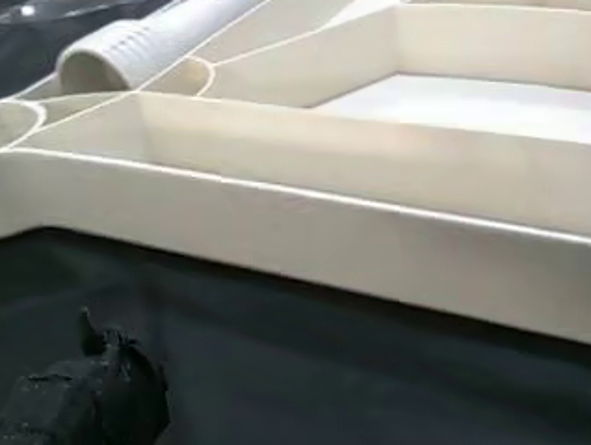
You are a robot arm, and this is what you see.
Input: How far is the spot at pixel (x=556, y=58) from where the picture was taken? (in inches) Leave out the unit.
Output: 12
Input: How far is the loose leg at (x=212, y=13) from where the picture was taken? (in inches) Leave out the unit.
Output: 14
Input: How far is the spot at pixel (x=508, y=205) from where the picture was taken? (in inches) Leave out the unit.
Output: 9
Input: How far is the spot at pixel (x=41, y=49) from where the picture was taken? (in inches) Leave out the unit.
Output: 19
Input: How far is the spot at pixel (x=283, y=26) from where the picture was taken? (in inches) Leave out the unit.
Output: 15
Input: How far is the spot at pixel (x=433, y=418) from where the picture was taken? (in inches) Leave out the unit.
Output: 7
